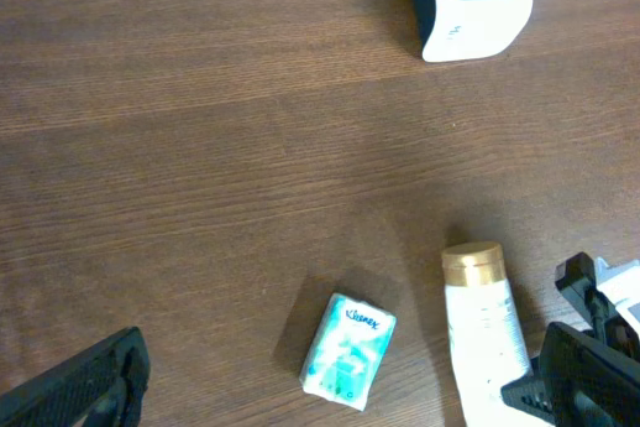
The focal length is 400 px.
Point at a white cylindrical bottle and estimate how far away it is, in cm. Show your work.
Location: (487, 340)
Edge pixels: (450, 341), (520, 325)
Span in pixels = sqrt((520 - 450)^2 + (341 - 325)^2) = 72 px
Real span ≈ 5.6 cm
Distance = focal length * real span / span in pixels = 400 * 5.6 / 72 = 31.1 cm
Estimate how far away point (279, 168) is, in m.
0.344
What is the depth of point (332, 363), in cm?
30.2
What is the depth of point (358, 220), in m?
0.351
